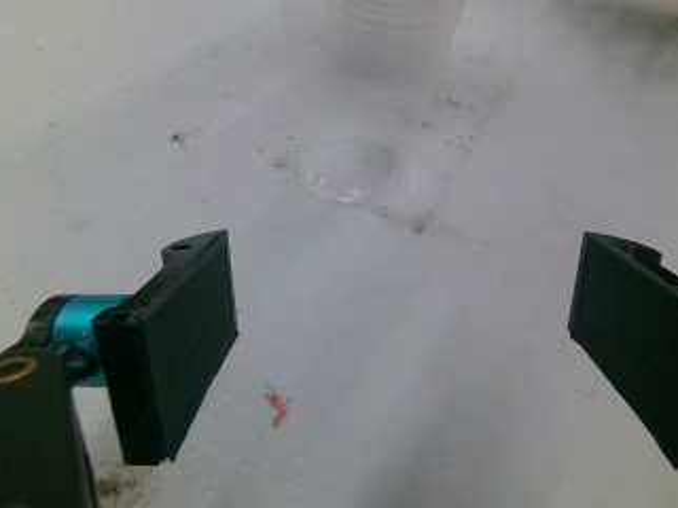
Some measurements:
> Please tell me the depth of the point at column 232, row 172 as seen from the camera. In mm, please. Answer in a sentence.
I'd estimate 207 millimeters.
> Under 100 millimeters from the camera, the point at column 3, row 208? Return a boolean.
false
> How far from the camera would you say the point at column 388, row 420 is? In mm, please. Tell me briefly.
Close to 143 millimeters.
